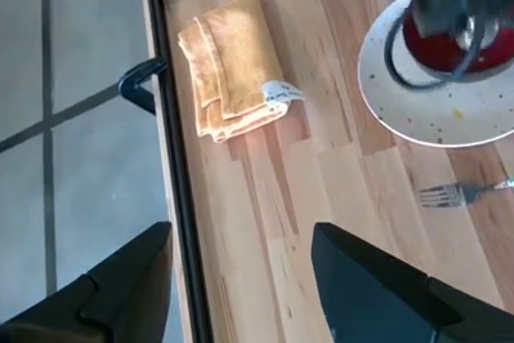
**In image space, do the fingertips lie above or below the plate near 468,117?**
Below.

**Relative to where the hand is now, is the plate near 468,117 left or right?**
Right.

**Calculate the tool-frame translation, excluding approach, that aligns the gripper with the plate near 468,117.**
0.259 meters to the right / 0.041 meters down.

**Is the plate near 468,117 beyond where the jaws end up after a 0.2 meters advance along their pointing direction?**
Yes.

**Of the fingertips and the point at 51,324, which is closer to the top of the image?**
The fingertips.

